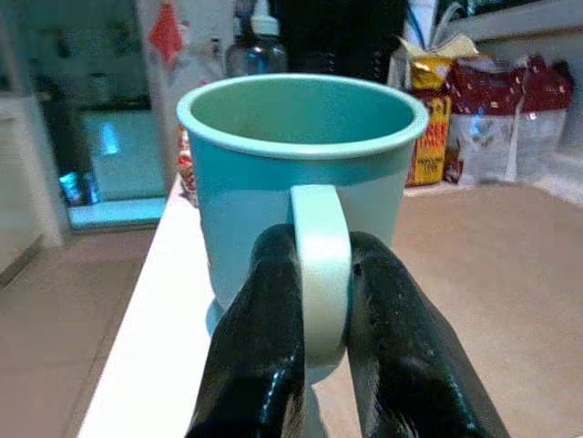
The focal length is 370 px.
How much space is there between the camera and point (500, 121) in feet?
1.607

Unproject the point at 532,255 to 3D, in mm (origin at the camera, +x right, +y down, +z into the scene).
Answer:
(217, 35, 330)

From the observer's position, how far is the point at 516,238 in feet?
1.181

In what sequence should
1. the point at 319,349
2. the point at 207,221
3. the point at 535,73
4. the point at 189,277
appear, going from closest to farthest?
the point at 319,349, the point at 207,221, the point at 189,277, the point at 535,73

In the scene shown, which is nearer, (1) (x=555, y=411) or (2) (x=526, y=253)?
(1) (x=555, y=411)

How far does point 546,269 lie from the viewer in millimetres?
307

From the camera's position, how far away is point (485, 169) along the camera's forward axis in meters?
0.513

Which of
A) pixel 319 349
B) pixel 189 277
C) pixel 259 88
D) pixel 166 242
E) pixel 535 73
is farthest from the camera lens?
pixel 535 73

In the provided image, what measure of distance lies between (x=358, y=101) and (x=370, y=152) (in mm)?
72

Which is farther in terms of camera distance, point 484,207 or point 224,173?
point 484,207

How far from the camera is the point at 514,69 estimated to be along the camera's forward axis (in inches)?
18.98

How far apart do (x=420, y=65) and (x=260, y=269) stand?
1.965ft

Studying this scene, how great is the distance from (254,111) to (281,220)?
0.265 ft

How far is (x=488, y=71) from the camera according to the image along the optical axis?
0.495 metres

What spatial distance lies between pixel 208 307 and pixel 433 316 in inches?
9.21

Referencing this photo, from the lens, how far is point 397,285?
6.8 cm

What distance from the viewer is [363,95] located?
0.163 metres

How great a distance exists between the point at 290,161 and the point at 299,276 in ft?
0.130

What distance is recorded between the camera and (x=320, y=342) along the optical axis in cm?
8.1

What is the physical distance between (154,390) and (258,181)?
0.161 metres

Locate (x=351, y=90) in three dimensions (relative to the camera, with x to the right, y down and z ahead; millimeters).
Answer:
(27, -56, 166)

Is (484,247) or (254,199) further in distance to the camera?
(484,247)

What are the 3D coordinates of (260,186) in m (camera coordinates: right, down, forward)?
(-0.009, -0.008, 0.109)
